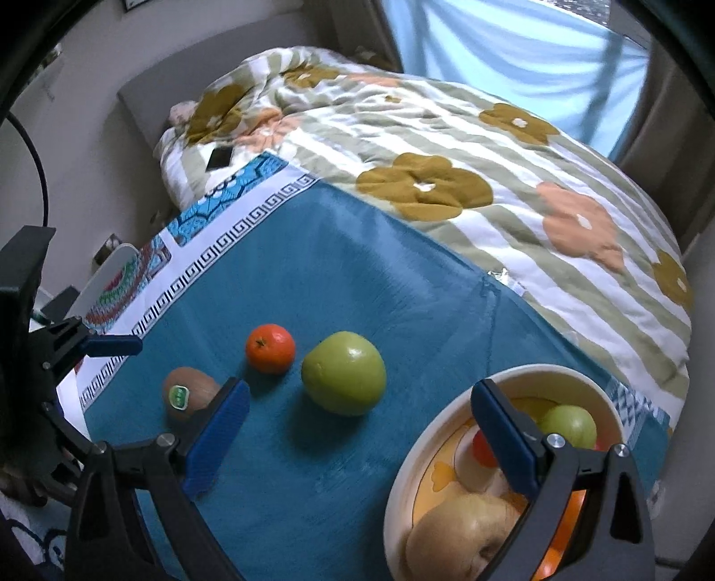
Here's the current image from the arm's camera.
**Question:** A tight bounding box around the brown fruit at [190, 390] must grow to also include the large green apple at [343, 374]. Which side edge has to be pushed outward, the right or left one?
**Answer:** right

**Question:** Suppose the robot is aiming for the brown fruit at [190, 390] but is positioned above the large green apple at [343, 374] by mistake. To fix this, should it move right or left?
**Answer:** left

